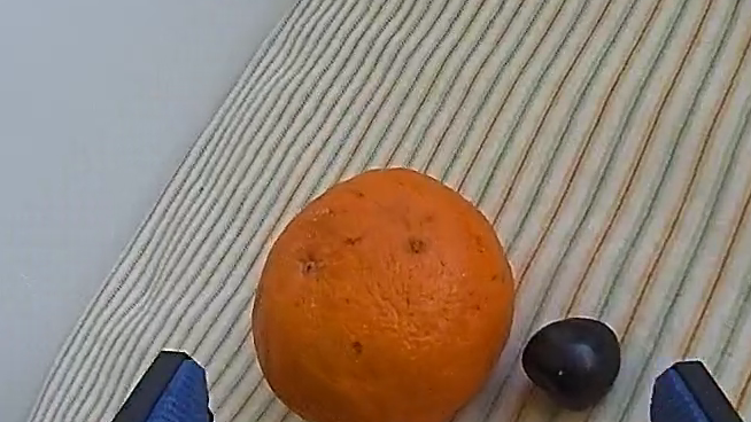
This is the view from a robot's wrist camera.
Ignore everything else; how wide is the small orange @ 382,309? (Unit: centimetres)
6.6 centimetres or so.
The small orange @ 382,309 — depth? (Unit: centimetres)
Approximately 16.4 centimetres.
